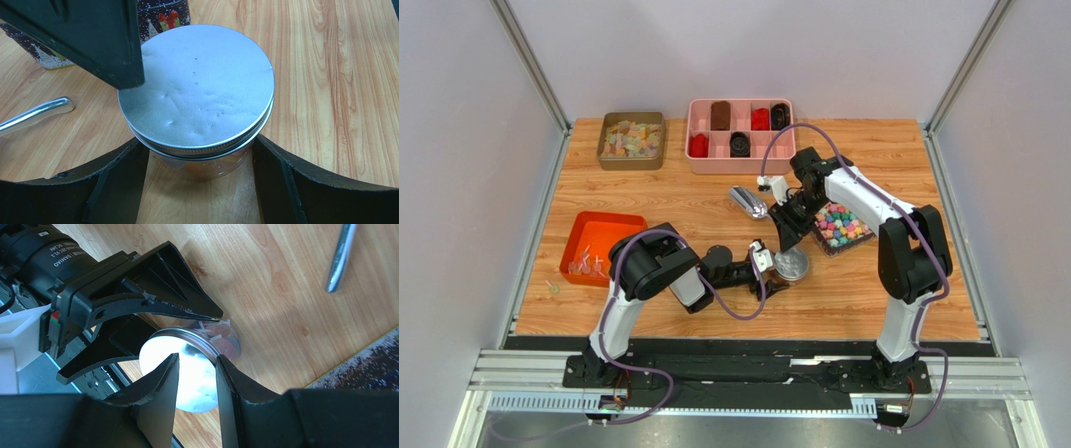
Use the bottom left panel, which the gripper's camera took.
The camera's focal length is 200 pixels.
(1) In the approach direction, what's the distance between the fingertips and the jar at (229, 343)? Use inches.
Solution: 1.2 inches.
(2) Side offset from my fingertips to the jar at (229, 343)? Use inches.
Solution: Right: 1.2 inches.
